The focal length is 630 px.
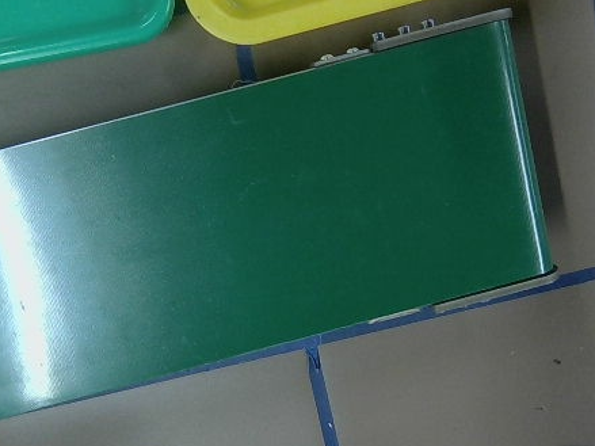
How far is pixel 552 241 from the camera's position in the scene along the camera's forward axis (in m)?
0.443

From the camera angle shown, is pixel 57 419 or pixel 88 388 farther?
pixel 57 419

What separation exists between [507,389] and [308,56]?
0.281m

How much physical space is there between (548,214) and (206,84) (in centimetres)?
25.1

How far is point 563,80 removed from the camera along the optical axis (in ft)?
1.385

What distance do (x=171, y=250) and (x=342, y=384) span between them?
0.173m

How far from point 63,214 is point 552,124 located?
1.048ft

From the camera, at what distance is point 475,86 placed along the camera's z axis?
1.157 feet

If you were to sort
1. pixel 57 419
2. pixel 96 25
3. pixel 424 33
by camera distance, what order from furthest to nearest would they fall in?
pixel 57 419
pixel 96 25
pixel 424 33

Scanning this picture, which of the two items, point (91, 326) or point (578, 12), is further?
point (578, 12)

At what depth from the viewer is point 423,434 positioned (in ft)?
1.531

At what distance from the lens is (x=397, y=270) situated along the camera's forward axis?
36.8 cm

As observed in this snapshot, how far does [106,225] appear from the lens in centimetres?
36.0

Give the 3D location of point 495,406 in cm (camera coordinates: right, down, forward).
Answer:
(14.8, 13.7, 46.5)

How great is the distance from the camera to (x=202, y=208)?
36.0cm

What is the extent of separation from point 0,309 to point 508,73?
31.8 centimetres

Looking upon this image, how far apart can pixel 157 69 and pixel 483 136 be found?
20.9 cm

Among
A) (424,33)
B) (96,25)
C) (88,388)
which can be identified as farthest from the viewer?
(96,25)

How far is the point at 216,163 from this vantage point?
0.356 m

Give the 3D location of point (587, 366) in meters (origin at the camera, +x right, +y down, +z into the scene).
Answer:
(0.217, 0.107, 0.462)

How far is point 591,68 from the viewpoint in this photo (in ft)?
1.383

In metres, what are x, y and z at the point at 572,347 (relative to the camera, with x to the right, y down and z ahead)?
(0.204, 0.092, 0.459)
